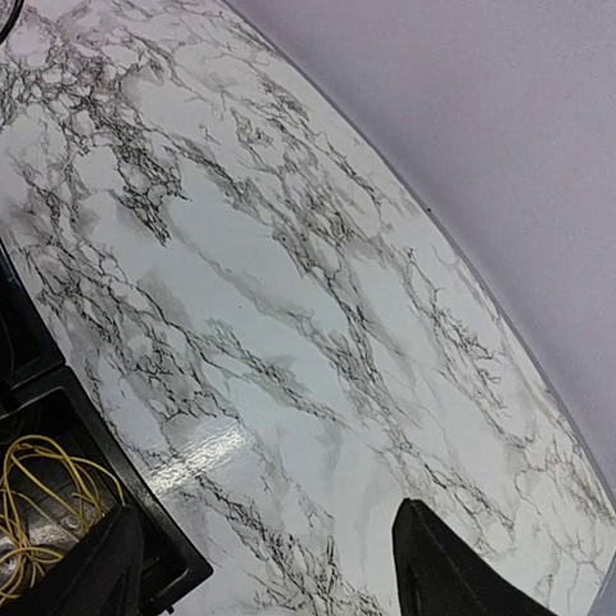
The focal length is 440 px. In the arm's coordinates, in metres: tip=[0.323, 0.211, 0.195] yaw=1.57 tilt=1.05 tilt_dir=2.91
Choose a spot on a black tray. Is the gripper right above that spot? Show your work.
Black tray: at (51, 407)
Spot straight below the gripper: (184, 538)
Gap right in the image: about -0.066 m
Gap up in the image: about 0.056 m
Image right, in the arm's axes = (cos(yaw), sin(yaw)) = (cos(1.57), sin(1.57)) = (0.001, 1.000)
Image up, in the arm's axes = (-sin(yaw), cos(yaw)) = (-1.000, 0.001)
Move = gap right * image right + gap up * image up = -0.066 * (0.001, 1.000) + 0.056 * (-1.000, 0.001) = (-0.056, -0.066) m
Target = tip + move = (0.323, 0.211) + (-0.056, -0.066) = (0.267, 0.145) m
Distance to move = sqrt((-0.056)^2 + (-0.066)^2) = 0.087 m
Lined up (within 0.02 m)? 0.087 >= 0.02, so no
